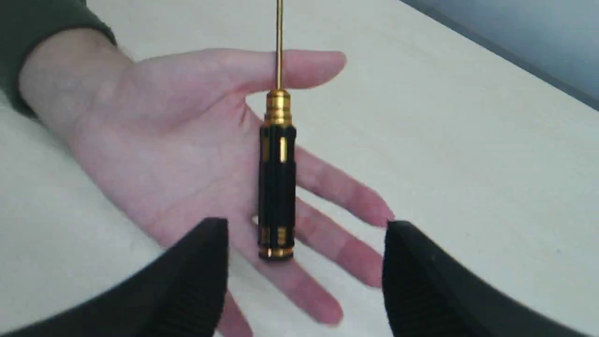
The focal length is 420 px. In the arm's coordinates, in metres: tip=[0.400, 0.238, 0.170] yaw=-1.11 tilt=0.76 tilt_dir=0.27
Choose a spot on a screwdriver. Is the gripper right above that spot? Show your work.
Screwdriver: pixel (277, 187)
Where the gripper would land: (272, 276)
Gap right in the image ≈ -0.003 m
Gap up in the image ≈ 0.037 m
Image right, in the arm's axes = (cos(yaw), sin(yaw)) = (cos(-1.11), sin(-1.11)) = (0.445, -0.896)
Image up, in the arm's axes = (-sin(yaw), cos(yaw)) = (0.896, 0.445)
Move = gap right × image right + gap up × image up = -0.003 × (0.445, -0.896) + 0.037 × (0.896, 0.445) = (0.032, 0.019) m
Target = tip + move = (0.400, 0.238) + (0.032, 0.019) = (0.432, 0.257) m
Length of the move = √(0.032² + 0.019²) = 0.037 m
Lined up (within 0.02 m)? 0.037 ≥ 0.02, so no
